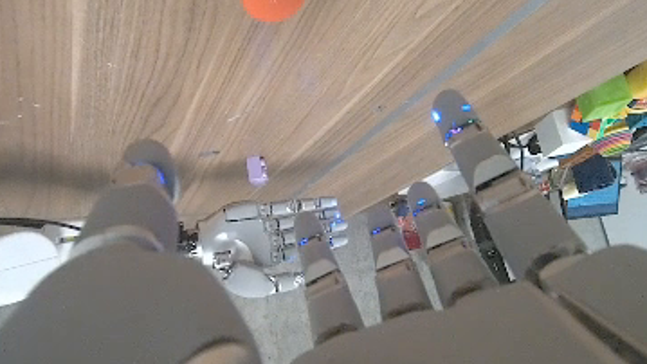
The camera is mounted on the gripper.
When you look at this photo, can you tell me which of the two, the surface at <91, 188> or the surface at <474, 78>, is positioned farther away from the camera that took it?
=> the surface at <91, 188>
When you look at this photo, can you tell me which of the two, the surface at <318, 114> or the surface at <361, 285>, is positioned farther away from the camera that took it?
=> the surface at <361, 285>
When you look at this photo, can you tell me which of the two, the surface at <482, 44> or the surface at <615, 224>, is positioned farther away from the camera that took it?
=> the surface at <615, 224>
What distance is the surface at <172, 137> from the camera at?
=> around 46.7 cm
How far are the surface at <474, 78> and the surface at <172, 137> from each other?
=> around 36.0 cm
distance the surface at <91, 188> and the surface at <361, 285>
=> around 81.0 cm
